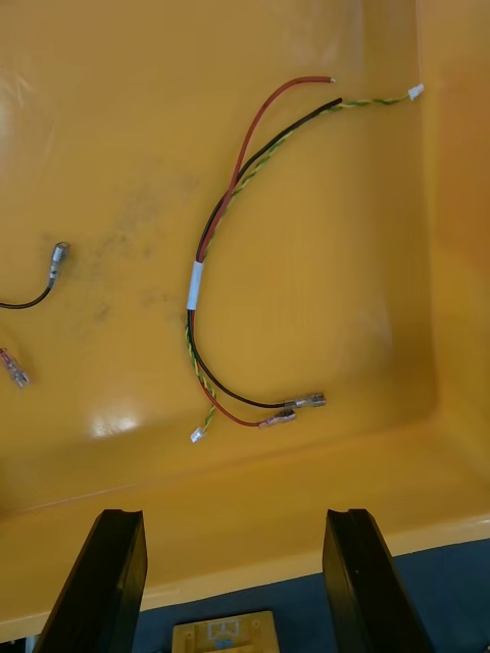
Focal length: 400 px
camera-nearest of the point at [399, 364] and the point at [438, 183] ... The point at [438, 183].
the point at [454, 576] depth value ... 319 mm.
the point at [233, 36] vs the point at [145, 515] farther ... The point at [145, 515].
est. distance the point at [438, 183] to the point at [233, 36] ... 105 mm.
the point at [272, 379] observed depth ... 219 mm.
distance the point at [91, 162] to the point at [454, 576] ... 390 mm.
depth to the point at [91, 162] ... 170 mm.
